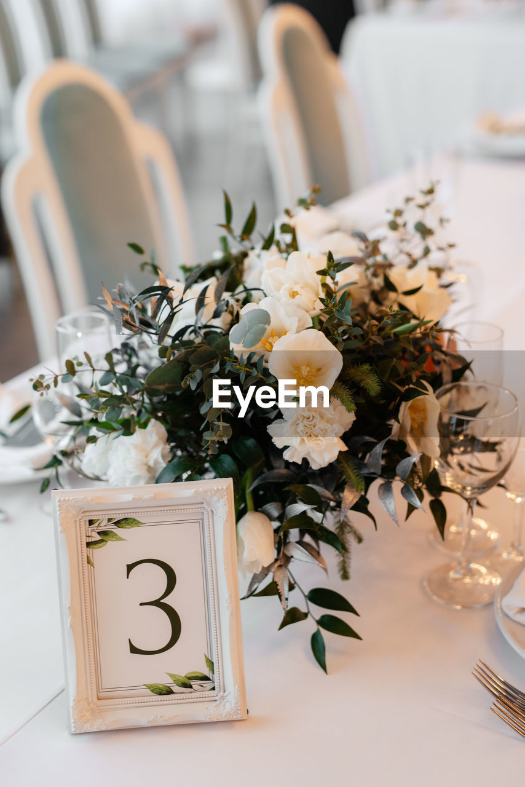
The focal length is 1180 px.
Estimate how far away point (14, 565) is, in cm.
125.3
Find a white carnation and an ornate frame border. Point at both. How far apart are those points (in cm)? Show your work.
White carnation: pixel (312, 433), depth: about 102.5 cm
Ornate frame border: pixel (219, 604), depth: about 105.3 cm
Difference in the image plane: about 17.4 cm
Depth difference = 105.3 - 102.5 = 2.8 cm
Straight-line distance = sqrt(difference in the image plane^2 + depth difference^2) = sqrt(17.4^2 + 2.8^2) = 17.6 cm
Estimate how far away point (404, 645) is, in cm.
113.8
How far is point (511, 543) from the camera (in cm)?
125.2
